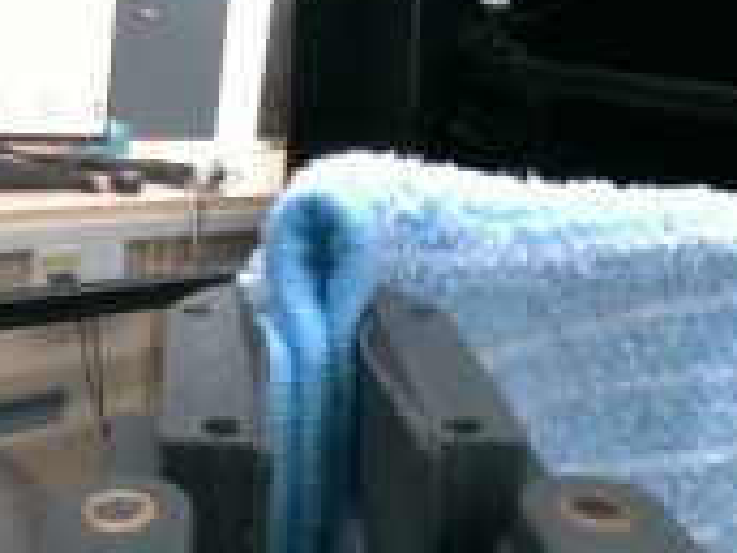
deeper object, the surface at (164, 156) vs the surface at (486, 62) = surface at (164, 156)
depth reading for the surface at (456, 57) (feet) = 5
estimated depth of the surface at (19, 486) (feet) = 6
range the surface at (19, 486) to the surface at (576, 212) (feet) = 7
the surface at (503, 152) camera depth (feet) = 5
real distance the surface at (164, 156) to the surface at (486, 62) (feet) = 3
